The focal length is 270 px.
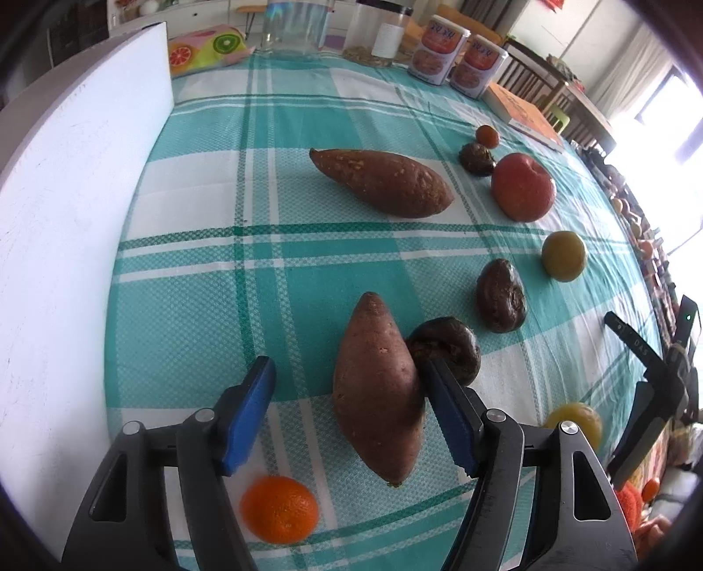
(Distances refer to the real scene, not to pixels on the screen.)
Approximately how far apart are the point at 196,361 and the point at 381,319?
0.092 m

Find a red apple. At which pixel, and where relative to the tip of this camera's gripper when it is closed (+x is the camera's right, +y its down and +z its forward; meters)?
(523, 187), offset (0.151, -0.124, 0.055)

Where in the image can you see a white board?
[66,229]

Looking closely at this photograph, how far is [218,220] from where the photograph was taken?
147 millimetres

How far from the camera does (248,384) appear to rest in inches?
3.73

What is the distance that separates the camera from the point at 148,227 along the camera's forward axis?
5.24 inches

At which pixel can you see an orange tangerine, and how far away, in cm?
(279, 510), 7.8 cm

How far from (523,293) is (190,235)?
216 millimetres

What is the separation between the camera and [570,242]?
0.583ft

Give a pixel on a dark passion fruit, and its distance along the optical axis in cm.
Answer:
(448,347), 12.4 cm

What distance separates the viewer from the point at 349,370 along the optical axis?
0.348 ft

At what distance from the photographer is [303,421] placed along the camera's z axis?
0.118 metres

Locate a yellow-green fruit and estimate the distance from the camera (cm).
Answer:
[563,256], 18.2 cm

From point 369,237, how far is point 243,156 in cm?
11.2

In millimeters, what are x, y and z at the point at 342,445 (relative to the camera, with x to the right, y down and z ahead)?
(-3, 76, 118)

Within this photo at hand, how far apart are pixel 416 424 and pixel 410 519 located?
0.236ft

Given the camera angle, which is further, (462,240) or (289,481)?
(462,240)

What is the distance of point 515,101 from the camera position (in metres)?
0.372

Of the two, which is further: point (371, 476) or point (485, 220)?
point (485, 220)

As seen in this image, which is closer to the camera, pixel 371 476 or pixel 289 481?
pixel 289 481

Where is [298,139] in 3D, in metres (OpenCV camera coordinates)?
(-0.040, -0.121, 0.191)

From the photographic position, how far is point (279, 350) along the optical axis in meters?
0.128

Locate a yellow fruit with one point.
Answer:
(586, 417)
